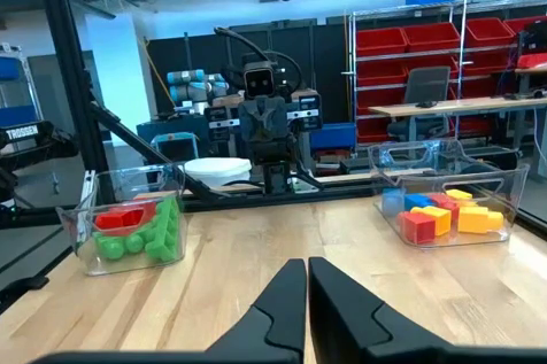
With an aperture of 76 mm, is the gripper too narrow for the red block at x=416, y=223? True or false?
False

Which lateral direction should the blue block at x=416, y=200 be displaced in so that it is horizontally centred in the frame, the camera remaining stationary?
Left

